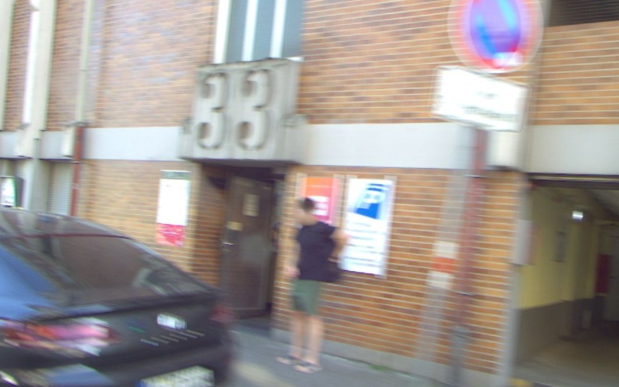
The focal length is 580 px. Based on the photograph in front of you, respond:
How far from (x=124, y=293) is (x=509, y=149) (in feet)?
12.4

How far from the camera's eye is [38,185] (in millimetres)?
10215

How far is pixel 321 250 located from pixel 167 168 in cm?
330

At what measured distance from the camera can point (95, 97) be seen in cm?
937

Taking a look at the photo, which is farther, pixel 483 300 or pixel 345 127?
pixel 345 127

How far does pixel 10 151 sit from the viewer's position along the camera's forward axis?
10730 mm

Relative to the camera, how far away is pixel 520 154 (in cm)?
570

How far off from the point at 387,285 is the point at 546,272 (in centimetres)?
317

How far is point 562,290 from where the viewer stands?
931 cm

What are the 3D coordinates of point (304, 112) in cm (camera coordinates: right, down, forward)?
(-6, -91, 714)

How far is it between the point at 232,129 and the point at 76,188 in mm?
3235

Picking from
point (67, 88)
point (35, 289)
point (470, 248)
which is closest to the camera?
point (35, 289)

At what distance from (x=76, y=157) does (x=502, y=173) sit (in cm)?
645

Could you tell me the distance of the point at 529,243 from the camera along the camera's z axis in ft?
18.5

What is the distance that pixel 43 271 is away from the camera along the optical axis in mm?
3498

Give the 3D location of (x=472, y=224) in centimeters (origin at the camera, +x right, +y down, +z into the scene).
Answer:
(158, 30, 563)

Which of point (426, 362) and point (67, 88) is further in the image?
point (67, 88)

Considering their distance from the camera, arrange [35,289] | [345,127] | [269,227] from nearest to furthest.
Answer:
[35,289] < [345,127] < [269,227]

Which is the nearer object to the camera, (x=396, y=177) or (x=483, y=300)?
(x=483, y=300)

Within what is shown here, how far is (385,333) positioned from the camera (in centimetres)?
622

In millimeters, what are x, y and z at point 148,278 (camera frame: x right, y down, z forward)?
(-1044, 536, 3782)

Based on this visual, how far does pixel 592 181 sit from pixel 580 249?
225 inches

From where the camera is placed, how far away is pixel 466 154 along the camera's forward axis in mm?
5984
